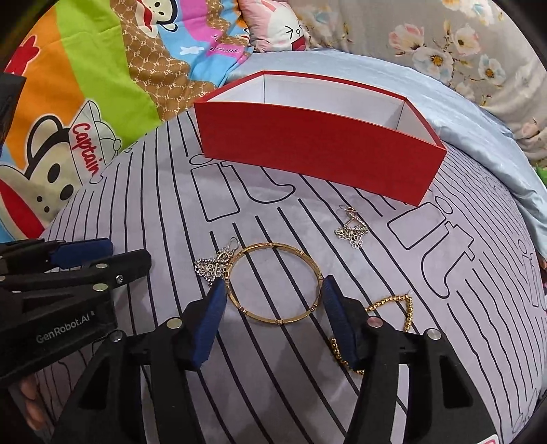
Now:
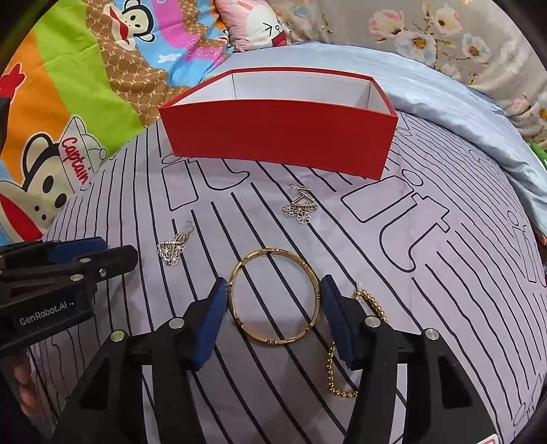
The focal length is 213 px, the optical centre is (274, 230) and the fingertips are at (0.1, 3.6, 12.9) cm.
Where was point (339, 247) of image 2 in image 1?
[389, 273]
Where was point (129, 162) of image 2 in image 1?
[148, 158]
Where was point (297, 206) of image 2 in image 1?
[349, 230]
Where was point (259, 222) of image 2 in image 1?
[311, 244]
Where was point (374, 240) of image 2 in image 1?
[417, 267]
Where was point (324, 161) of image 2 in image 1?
[367, 182]
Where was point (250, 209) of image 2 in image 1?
[300, 229]
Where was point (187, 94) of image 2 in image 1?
[221, 91]
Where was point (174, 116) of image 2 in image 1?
[207, 114]
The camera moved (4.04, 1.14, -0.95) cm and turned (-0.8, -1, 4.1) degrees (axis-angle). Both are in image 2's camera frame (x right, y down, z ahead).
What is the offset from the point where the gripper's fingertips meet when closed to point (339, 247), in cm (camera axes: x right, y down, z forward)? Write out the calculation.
Same point in image 1: (389, 273)
Lens distortion: too large to triangulate
Estimated depth ≈ 14.0 cm
Right of the camera ≈ 4.5 cm
Down from the camera ≈ 1.2 cm
From the fingertips = (right, down, depth) - fingertips = (4.5, 1.2, 14.0) - (0.1, 3.6, 12.9) = (4.4, -2.4, 1.1) cm
Between the fingers? no
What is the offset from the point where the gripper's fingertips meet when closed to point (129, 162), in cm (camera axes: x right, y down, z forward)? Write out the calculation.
Same point in image 1: (148, 158)
Lens distortion: too large to triangulate
Estimated depth ≈ 22.8 cm
Right of the camera ≈ -19.7 cm
Down from the camera ≈ -9.1 cm
From the fingertips = (right, down, depth) - fingertips = (-19.7, -9.1, 22.8) - (0.1, 3.6, 12.9) = (-19.8, -12.7, 9.9) cm
Between the fingers? no
